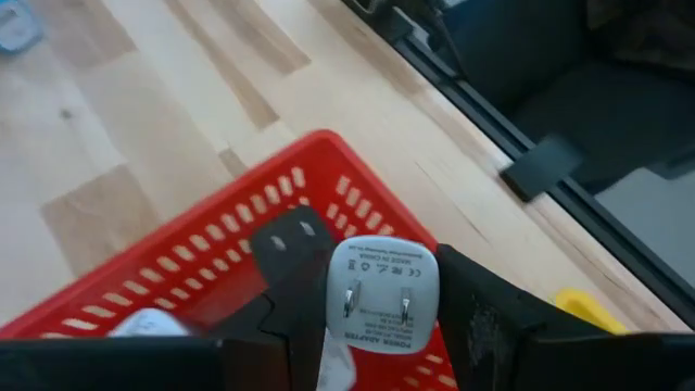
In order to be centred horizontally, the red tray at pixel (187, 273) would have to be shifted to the right.
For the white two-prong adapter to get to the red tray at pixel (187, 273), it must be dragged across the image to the left.
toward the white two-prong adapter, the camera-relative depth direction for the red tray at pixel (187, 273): closer
